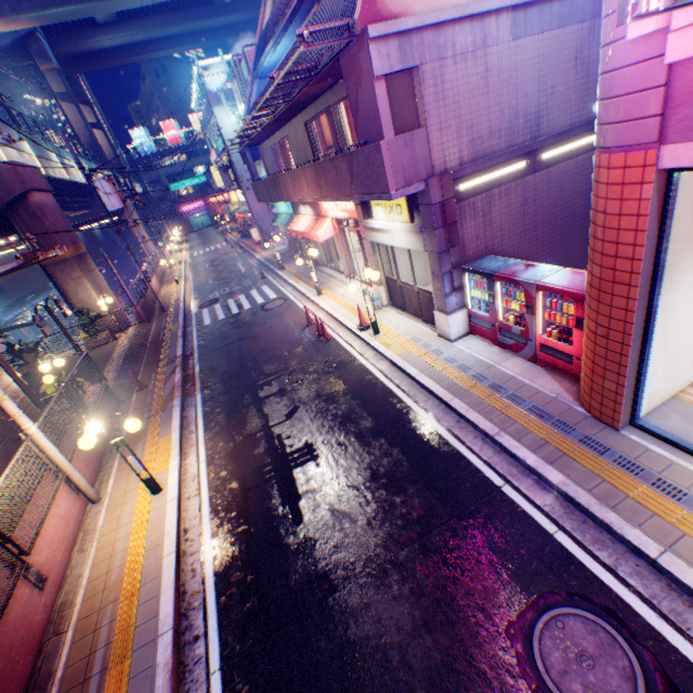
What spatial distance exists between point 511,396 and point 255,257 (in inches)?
1089

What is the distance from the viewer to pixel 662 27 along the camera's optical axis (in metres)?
3.45

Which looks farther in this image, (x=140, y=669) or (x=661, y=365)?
(x=661, y=365)

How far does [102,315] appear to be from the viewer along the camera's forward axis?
18578 millimetres

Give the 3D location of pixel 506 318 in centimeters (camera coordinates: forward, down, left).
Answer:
(852, -68, -393)

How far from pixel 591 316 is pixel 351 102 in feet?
22.6

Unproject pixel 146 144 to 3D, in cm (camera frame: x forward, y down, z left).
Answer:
(6912, -4029, 3985)

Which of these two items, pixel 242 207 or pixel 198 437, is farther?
pixel 242 207

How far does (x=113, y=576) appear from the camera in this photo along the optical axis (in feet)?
20.8

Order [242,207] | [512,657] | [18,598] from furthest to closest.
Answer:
[242,207] > [18,598] > [512,657]

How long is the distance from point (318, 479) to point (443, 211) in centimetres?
684

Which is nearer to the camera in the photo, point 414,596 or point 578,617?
point 578,617

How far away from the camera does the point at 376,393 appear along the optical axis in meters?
9.24

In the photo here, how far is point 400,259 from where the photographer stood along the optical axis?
43.0 ft

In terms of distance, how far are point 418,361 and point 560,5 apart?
346 inches

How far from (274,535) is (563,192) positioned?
37.5ft

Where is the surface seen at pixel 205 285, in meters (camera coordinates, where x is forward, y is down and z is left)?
(26.58, -4.69, 10.84)

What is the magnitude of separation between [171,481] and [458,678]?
681 cm

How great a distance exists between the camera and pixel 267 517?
6801mm

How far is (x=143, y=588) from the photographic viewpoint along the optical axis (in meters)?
5.98

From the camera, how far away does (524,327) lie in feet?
26.1

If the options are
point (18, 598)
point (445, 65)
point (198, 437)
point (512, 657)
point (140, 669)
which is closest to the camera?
point (512, 657)

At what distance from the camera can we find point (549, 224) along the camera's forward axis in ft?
33.0
